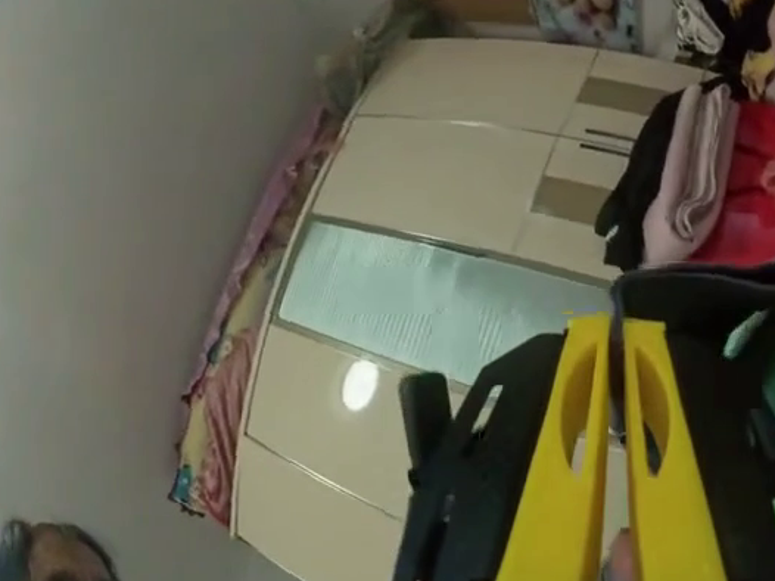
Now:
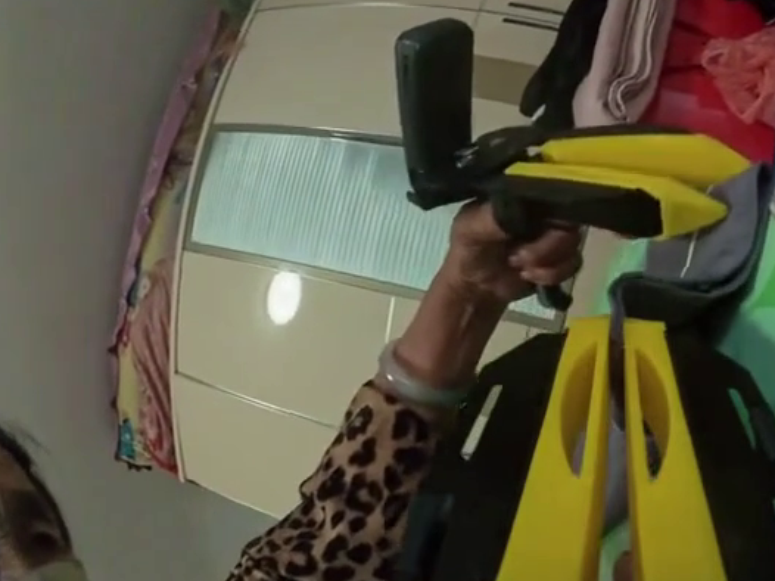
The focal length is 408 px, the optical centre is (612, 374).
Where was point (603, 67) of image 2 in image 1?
[671, 189]
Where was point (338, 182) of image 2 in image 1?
[423, 284]
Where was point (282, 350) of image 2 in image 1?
[352, 434]
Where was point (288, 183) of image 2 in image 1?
[375, 280]
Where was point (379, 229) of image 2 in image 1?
[458, 332]
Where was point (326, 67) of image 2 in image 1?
[417, 176]
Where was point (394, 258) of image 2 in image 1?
[469, 360]
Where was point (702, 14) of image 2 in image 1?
[760, 136]
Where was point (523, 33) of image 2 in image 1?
[599, 158]
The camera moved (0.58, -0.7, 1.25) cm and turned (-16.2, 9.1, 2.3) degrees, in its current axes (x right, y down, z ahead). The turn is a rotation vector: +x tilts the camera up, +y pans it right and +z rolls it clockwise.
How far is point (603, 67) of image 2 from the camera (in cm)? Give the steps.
In image 1: (671, 189)
Lens distortion: too large to triangulate
Depth ≈ 61.1 cm
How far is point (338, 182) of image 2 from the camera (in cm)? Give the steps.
In image 1: (423, 284)
Lens distortion: too large to triangulate
Depth ≈ 93.6 cm
